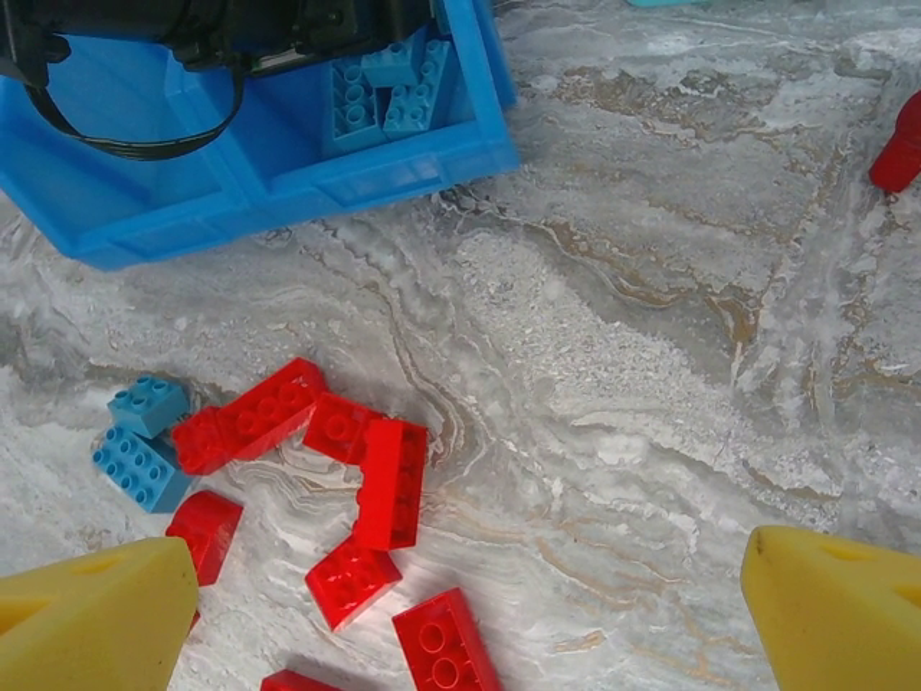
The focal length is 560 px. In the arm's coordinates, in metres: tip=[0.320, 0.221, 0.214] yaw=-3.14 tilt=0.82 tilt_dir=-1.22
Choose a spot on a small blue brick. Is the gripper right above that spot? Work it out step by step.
Small blue brick: at (151, 406)
Spot straight below the gripper: (609, 538)
Error right in the picture: about -0.265 m
Error up in the picture: about 0.081 m
Picture right, in the arm's axes = (cos(yaw), sin(yaw)) = (cos(-3.14), sin(-3.14)) = (-1.000, -0.002)
Picture up, in the arm's axes = (-sin(yaw), cos(yaw)) = (0.002, -1.000)
Move = error right * picture right + error up * picture up = -0.265 * (-1.000, -0.002) + 0.081 * (0.002, -1.000) = (0.265, -0.080) m
Goal = tip + move = (0.320, 0.221) + (0.265, -0.080) = (0.585, 0.141) m
Distance to move = sqrt(0.265^2 + (-0.080)^2) = 0.277 m
Lined up (within 0.02 m)? 0.277 >= 0.02, so no
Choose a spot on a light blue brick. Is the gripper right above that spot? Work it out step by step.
Light blue brick: at (389, 68)
Spot straight below the gripper: (609, 538)
Error right in the picture: about -0.094 m
Error up in the picture: about 0.264 m
Picture right, in the arm's axes = (cos(yaw), sin(yaw)) = (cos(-3.14), sin(-3.14)) = (-1.000, -0.002)
Picture up, in the arm's axes = (-sin(yaw), cos(yaw)) = (0.002, -1.000)
Move = error right * picture right + error up * picture up = -0.094 * (-1.000, -0.002) + 0.264 * (0.002, -1.000) = (0.095, -0.264) m
Goal = tip + move = (0.320, 0.221) + (0.095, -0.264) = (0.415, -0.043) m
Distance to move = sqrt(0.095^2 + (-0.264)^2) = 0.281 m
Lined up (within 0.02 m)? 0.281 >= 0.02, so no
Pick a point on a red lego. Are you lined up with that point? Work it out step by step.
Red lego: at (446, 654)
Spot straight below the gripper: (609, 538)
Error right in the picture: about -0.077 m
Error up in the picture: about -0.050 m
Picture right, in the arm's axes = (cos(yaw), sin(yaw)) = (cos(-3.14), sin(-3.14)) = (-1.000, -0.002)
Picture up, in the arm's axes = (-sin(yaw), cos(yaw)) = (0.002, -1.000)
Move = error right * picture right + error up * picture up = -0.077 * (-1.000, -0.002) + (-0.050) * (0.002, -1.000) = (0.077, 0.050) m
Goal = tip + move = (0.320, 0.221) + (0.077, 0.050) = (0.397, 0.271) m
Distance to move = sqrt(0.077^2 + 0.050^2) = 0.092 m
Lined up (within 0.02 m)? 0.092 >= 0.02, so no
